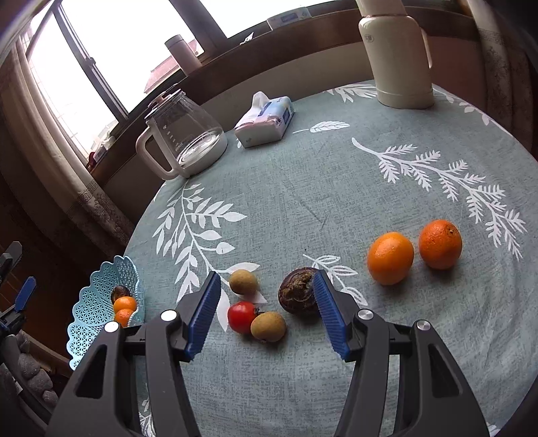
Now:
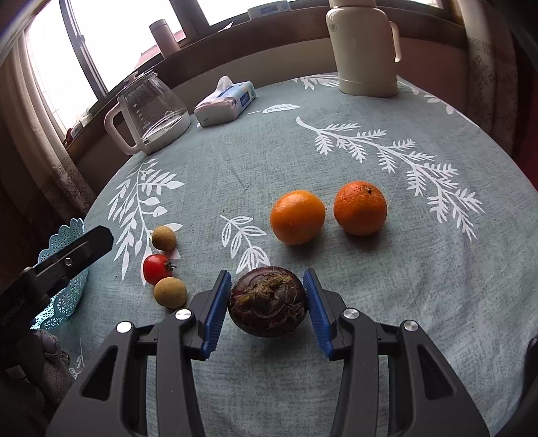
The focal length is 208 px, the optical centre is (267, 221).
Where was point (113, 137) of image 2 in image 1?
[147, 162]
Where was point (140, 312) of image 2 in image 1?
[228, 361]
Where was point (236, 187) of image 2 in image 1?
[311, 222]
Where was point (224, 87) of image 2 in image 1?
[262, 104]
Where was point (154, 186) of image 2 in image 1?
[207, 217]
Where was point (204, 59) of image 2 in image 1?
[230, 73]
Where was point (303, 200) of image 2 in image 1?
[401, 244]
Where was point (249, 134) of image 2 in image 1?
[306, 158]
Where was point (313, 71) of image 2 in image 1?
[345, 80]
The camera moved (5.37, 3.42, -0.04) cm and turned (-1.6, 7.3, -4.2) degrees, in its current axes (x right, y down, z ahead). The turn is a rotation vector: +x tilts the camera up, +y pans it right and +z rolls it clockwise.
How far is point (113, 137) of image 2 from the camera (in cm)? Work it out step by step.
In image 1: (147, 162)
Lens distortion: too large to triangulate
Estimated depth ≈ 34.5 cm
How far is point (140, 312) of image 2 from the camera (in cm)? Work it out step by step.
In image 1: (228, 361)
Lens distortion: too large to triangulate
Estimated depth ≈ 15.3 cm
